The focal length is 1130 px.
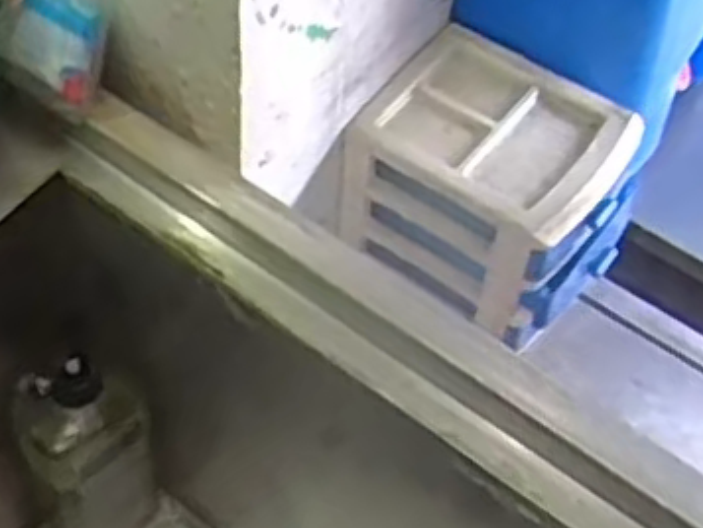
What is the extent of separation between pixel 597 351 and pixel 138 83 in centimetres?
42.9

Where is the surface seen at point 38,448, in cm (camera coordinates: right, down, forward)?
(-22.2, 13.1, 79.6)

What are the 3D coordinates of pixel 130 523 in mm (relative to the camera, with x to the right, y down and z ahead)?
(-185, 217, 946)

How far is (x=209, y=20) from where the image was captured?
24.00 inches

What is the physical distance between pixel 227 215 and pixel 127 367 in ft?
0.779

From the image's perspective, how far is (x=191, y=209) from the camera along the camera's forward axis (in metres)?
0.656

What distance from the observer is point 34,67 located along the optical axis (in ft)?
2.169

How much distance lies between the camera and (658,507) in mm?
560

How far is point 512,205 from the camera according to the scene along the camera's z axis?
2.530ft

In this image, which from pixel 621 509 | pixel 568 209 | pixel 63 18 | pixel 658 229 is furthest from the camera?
pixel 658 229

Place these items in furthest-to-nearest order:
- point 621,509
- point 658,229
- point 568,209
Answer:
point 658,229 > point 568,209 > point 621,509

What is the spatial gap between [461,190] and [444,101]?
0.083 m

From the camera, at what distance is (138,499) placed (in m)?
0.947

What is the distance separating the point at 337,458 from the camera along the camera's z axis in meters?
1.012

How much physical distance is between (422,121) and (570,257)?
14.2cm

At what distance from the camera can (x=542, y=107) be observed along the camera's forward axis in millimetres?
832

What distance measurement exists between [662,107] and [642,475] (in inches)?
18.08

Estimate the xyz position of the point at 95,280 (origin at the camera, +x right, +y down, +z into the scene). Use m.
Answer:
(-0.176, 0.012, 0.768)

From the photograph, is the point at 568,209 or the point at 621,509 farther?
the point at 568,209

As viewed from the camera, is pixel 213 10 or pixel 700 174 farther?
pixel 700 174

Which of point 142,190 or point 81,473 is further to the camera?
point 81,473

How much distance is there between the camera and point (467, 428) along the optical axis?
0.597m

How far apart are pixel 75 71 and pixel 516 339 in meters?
0.388
